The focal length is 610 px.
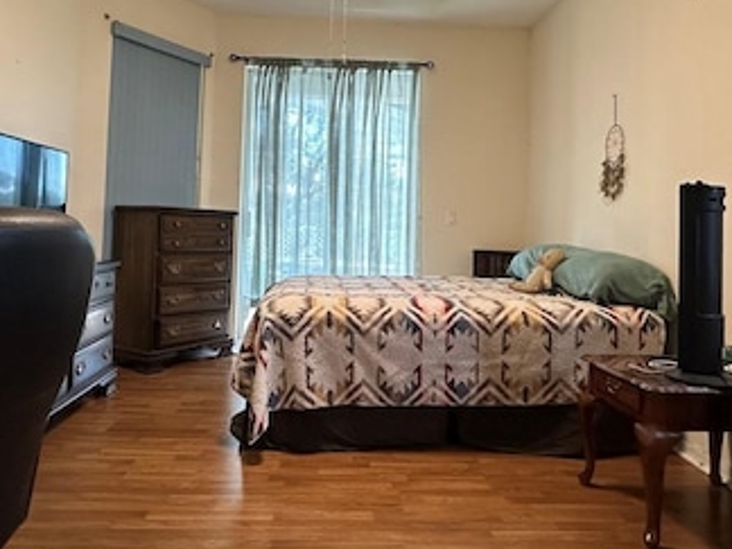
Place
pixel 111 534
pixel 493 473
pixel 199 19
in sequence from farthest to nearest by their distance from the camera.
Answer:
pixel 199 19, pixel 493 473, pixel 111 534

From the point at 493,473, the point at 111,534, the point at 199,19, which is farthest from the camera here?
the point at 199,19

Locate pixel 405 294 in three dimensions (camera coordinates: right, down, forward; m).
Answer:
(0.20, 0.08, 3.11)

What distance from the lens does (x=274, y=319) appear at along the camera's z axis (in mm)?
2751

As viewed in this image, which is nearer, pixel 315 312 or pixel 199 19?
pixel 315 312

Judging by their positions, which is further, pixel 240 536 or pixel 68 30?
pixel 68 30

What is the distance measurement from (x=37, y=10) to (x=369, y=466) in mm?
2994

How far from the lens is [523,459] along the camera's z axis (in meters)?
2.81

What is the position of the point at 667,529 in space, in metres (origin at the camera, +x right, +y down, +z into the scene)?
(1.02, 0.84, 2.20)

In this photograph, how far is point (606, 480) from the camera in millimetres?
2616

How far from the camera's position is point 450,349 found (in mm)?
2808

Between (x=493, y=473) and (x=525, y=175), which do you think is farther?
(x=525, y=175)

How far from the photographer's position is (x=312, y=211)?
494 centimetres

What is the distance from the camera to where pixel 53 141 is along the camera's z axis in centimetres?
359

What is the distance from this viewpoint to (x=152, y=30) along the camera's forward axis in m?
4.28

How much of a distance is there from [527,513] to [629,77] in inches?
94.7

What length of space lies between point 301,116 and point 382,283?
195 centimetres

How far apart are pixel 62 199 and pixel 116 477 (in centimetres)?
164

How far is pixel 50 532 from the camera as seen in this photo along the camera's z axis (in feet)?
6.79

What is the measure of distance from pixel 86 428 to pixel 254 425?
946mm

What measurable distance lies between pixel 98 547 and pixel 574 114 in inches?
145

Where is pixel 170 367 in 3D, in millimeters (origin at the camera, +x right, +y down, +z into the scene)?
(-1327, 599, 4233)

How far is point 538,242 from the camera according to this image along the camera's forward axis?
190 inches
